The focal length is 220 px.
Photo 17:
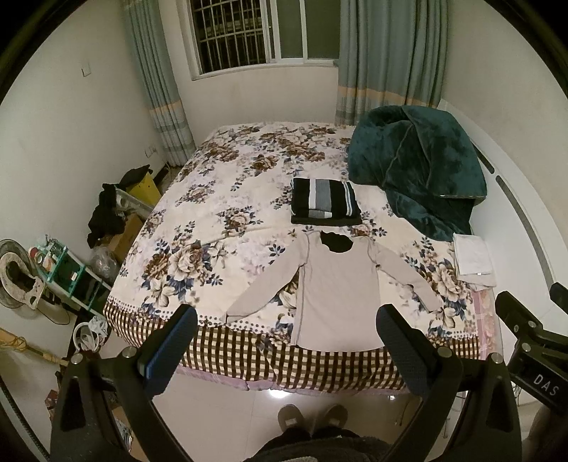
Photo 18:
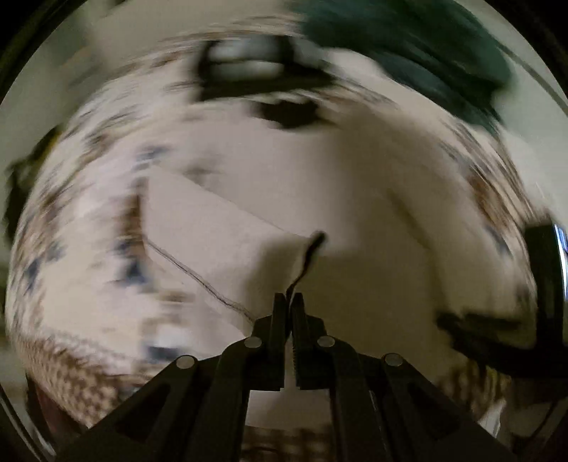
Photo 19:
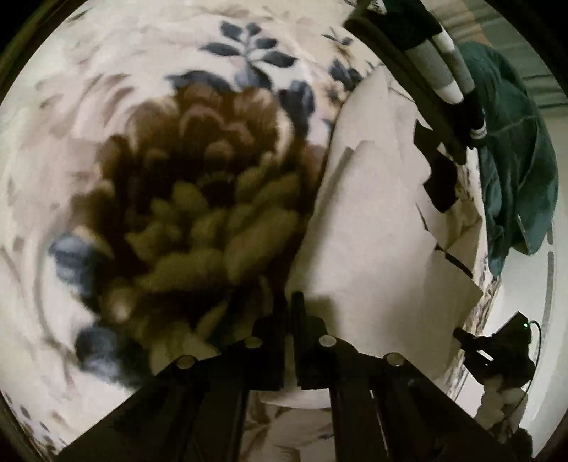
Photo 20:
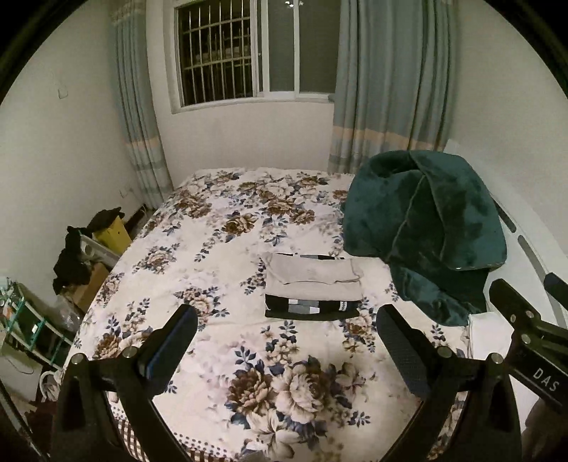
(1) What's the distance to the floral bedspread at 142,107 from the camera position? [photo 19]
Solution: 73 mm
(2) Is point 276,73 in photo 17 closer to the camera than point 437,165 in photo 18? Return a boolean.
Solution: false
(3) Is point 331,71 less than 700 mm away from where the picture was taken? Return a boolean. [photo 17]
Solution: false
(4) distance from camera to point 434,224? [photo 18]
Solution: 270 mm
